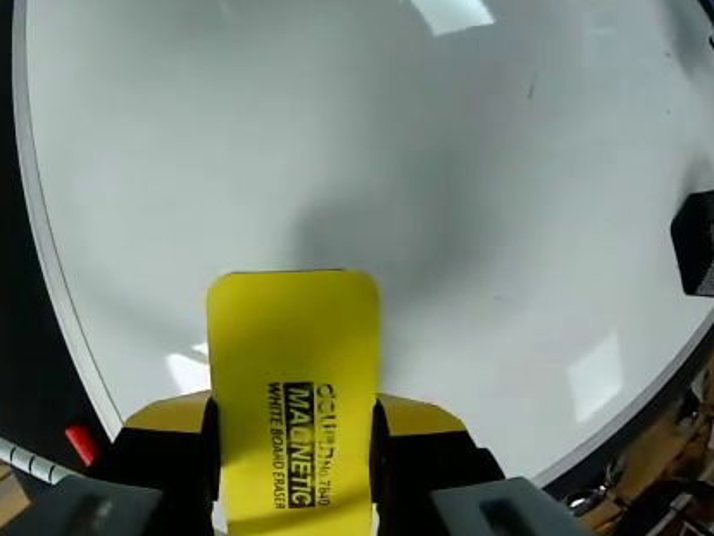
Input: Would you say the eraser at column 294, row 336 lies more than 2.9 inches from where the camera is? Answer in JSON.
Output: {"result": true}
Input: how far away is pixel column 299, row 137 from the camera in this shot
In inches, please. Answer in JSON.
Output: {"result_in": 7.4}
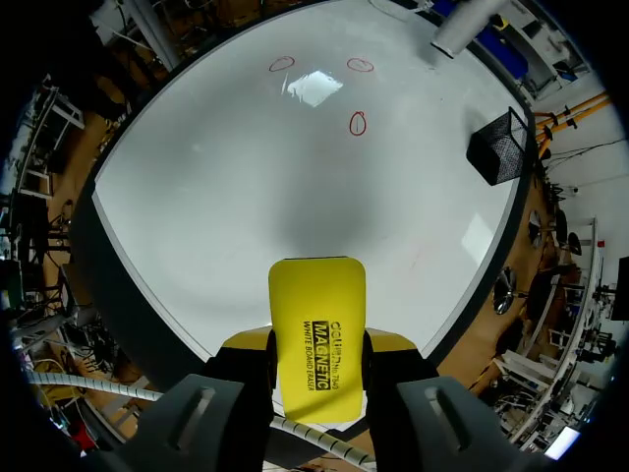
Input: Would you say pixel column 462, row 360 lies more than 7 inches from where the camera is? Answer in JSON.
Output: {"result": true}
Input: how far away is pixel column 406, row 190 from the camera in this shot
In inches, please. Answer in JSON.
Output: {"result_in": 8.9}
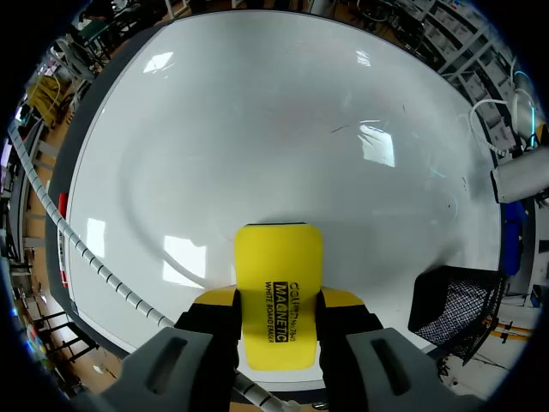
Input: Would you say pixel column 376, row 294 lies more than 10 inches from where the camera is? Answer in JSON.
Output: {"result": false}
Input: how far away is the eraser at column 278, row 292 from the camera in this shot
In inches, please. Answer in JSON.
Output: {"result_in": 3.5}
